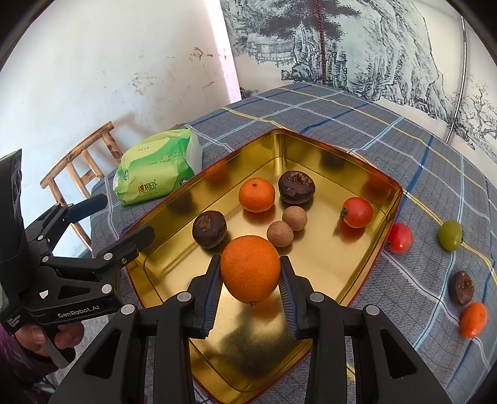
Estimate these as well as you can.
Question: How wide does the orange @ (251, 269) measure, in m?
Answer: 0.033 metres.

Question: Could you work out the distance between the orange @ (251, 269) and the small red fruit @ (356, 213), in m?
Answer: 0.126 metres.

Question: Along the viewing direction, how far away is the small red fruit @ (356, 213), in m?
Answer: 0.164 metres.

